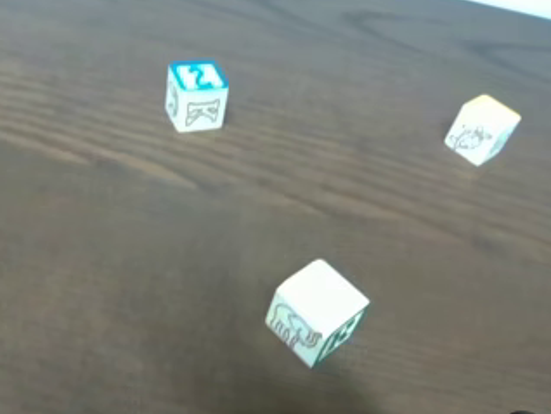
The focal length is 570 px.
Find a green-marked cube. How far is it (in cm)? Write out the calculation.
Position in the image: (319, 310)
Endpoints: (283, 342), (346, 280)
Apparent span = sqrt((346 - 283)^2 + (342 - 280)^2) = 88 px
True span ≈ 3.9 cm
Depth = focal length * true span / apparent span = 570 * 3.9 / 88 = 25.3 cm
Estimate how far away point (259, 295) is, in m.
0.273
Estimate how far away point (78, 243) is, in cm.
27.6
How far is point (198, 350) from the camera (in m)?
0.247
